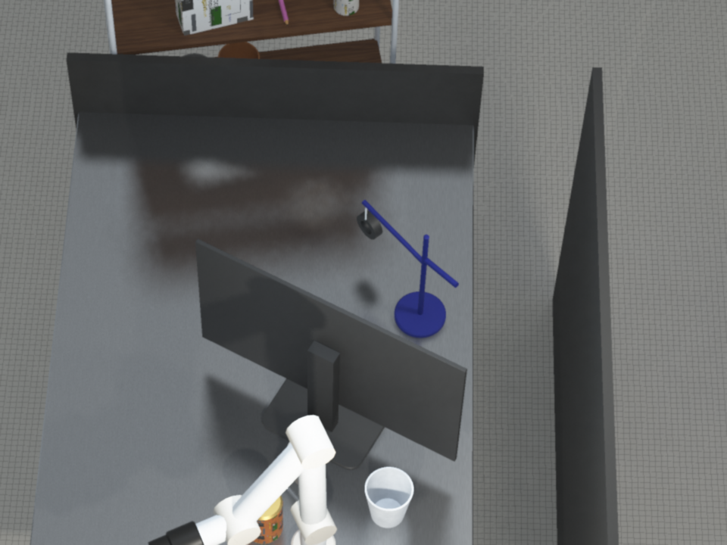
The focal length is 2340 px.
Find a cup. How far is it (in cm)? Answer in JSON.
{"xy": [388, 496], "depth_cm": 447.7}
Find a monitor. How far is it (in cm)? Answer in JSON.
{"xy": [329, 362], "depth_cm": 432.5}
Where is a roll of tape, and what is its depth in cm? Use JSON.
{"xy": [369, 225], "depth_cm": 463.7}
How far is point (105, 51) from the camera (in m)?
5.956
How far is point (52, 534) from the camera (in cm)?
443.2
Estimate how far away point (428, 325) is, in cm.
467.8
